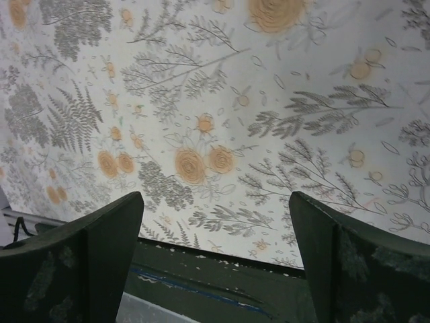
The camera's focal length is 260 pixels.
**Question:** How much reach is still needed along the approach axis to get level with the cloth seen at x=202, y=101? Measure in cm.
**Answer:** 12.3 cm

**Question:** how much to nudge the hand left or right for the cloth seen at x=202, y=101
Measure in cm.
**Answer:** Left by 1.3 cm

